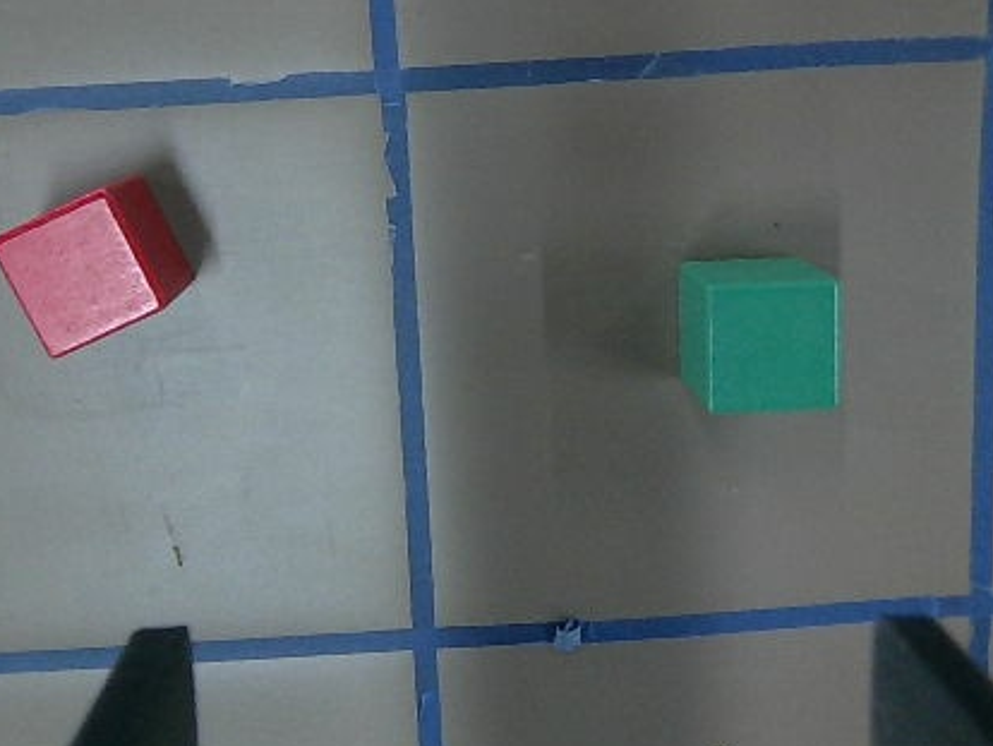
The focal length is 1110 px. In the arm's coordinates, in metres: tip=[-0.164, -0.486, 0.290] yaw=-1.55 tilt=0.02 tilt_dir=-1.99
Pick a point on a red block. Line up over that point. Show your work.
Red block: pixel (99, 265)
Going straight down, the gripper lands at: (463, 299)
Gap right in the picture ≈ -0.133 m
Gap up in the picture ≈ 0.024 m
Picture right, in the arm's axes = (cos(yaw), sin(yaw)) = (cos(-1.55), sin(-1.55)) = (0.021, -1.000)
Picture up, in the arm's axes = (-sin(yaw), cos(yaw)) = (1.000, 0.021)
Move = gap right × picture right + gap up × picture up = -0.133 × (0.021, -1.000) + 0.024 × (1.000, 0.021) = (0.021, 0.134) m
Target = tip + move = (-0.164, -0.486) + (0.021, 0.134) = (-0.143, -0.352) m
Length of the move = √(0.021² + 0.134²) = 0.136 m
Lined up to begin with (within 0.02 m)? 0.136 ≥ 0.02, so no
